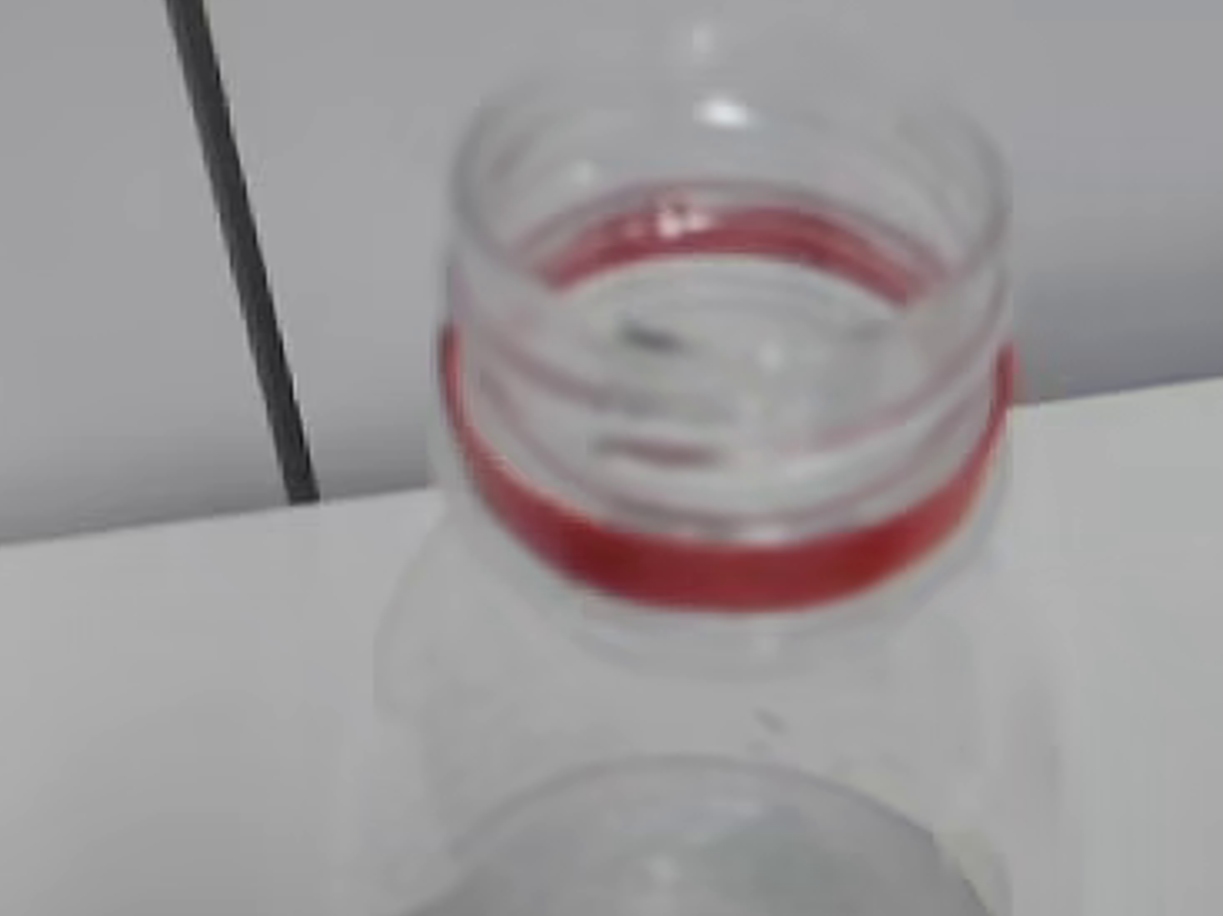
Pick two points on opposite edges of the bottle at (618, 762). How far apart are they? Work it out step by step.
Real size ≈ 14.2 cm
Edges: (364, 762), (1054, 762)
Apparent size = 1054 - 364 = 690 px
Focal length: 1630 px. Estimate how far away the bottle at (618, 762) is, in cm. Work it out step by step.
Distance = focal length · real size / apparent size = 1630 · 14.2 / 690 = 33.5 cm
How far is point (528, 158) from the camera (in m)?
0.355
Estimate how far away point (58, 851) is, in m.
0.314
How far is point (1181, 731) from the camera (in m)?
0.351
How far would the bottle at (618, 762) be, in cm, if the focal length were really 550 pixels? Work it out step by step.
Distance = focal length · real size / apparent size = 550 · 14.2 / 690 = 11.3 cm
